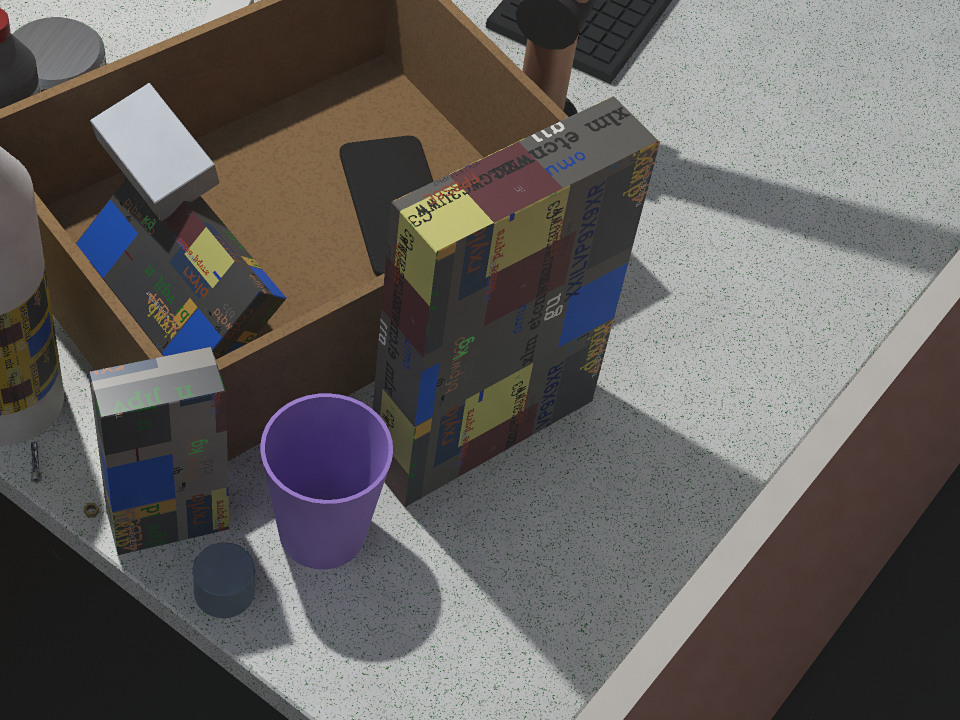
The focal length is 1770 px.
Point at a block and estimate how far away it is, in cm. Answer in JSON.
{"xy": [155, 151], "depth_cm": 134.7}
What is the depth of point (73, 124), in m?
1.410
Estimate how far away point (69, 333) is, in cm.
138.2
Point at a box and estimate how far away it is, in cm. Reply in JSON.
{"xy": [162, 448], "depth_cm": 118.6}
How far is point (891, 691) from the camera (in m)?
2.025
